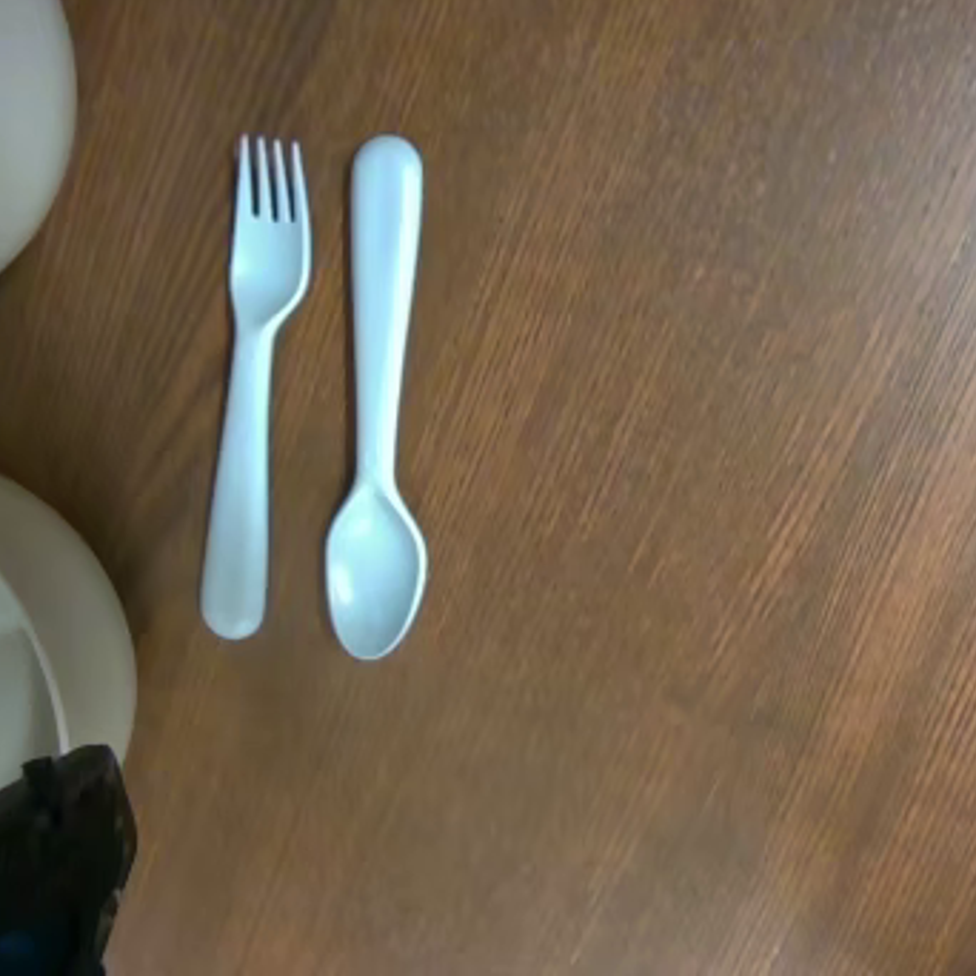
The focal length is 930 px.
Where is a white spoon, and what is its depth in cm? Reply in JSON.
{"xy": [375, 543], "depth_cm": 29.5}
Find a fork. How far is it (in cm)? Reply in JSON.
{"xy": [269, 272], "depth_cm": 28.8}
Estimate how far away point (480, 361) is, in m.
0.29
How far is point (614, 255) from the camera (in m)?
0.28
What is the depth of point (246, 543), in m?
0.30
